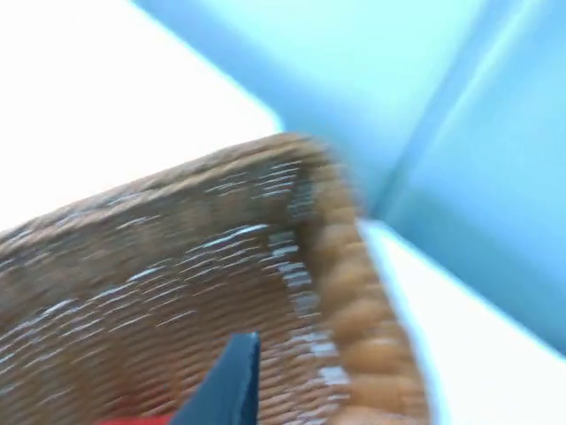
The point at (x=270, y=282) lies at roughly 45.3 cm from the camera.
The point at (x=58, y=55) lies at roughly 58.9 cm from the camera.
From the lens, the point at (x=467, y=409) is about 46.7 cm away.
